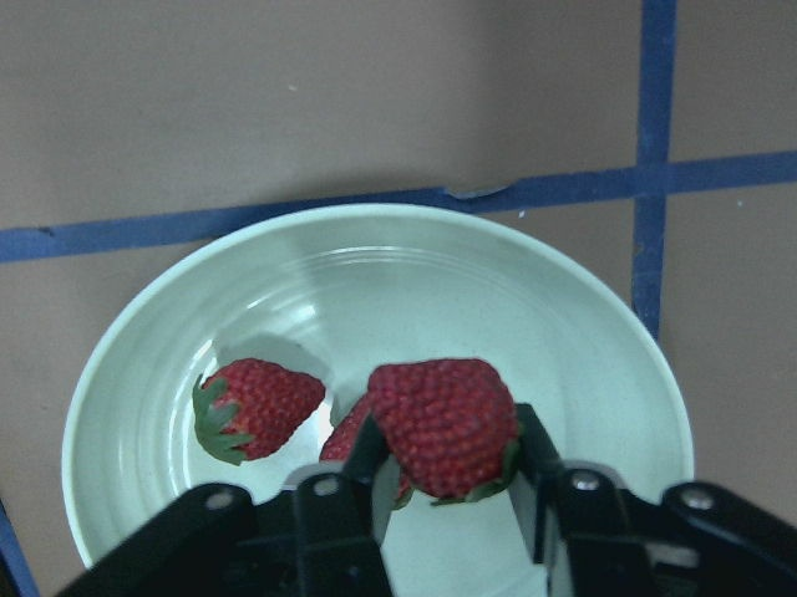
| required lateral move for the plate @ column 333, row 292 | left |
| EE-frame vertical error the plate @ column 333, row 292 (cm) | 3.5 up |
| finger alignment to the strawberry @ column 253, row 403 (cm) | 5.6 to the left, 0.6 up |
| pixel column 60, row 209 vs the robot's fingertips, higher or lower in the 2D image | higher |
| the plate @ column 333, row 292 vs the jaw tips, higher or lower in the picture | higher |
